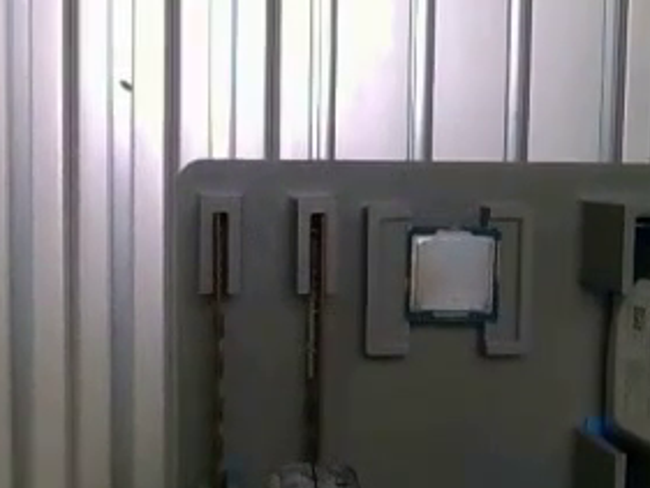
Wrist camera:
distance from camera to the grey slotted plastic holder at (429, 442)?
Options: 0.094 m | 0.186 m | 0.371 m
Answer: 0.371 m
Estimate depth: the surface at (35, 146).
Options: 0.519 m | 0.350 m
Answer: 0.350 m
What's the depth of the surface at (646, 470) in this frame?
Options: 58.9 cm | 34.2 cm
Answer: 34.2 cm
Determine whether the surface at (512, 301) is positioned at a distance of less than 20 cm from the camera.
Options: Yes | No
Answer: No
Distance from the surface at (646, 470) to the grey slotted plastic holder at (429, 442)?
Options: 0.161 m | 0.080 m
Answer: 0.080 m
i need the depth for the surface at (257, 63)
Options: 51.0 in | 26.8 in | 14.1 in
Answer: 14.1 in
